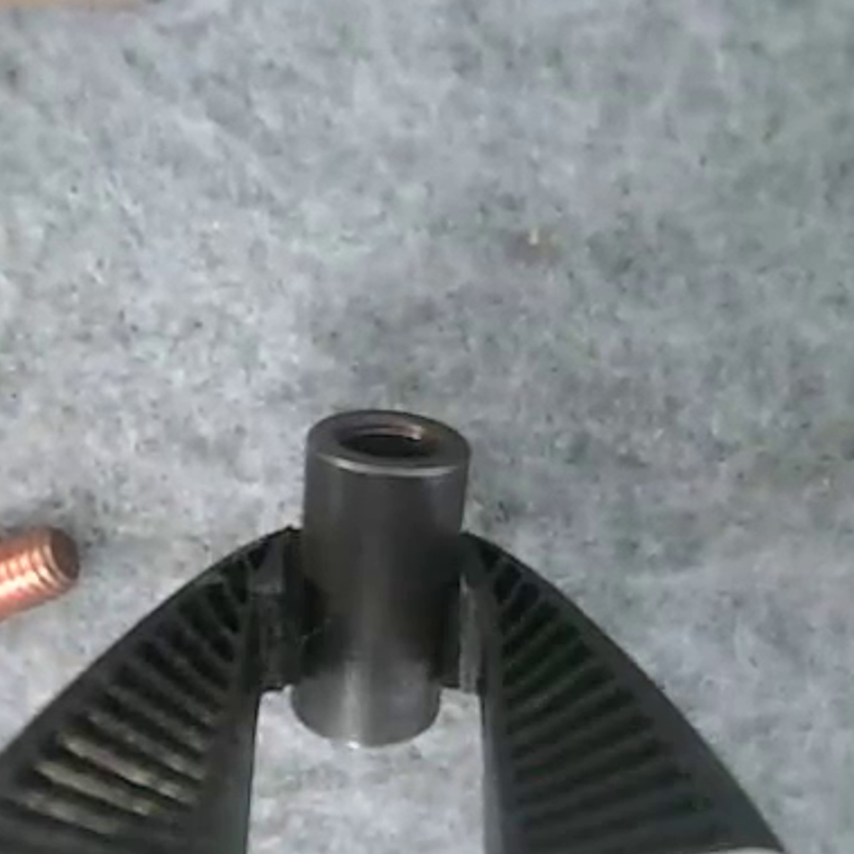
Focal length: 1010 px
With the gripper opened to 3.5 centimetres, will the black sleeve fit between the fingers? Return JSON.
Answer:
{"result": true}
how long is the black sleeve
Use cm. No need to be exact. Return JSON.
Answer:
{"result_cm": 4}
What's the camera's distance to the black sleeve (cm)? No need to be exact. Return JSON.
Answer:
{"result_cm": 11}
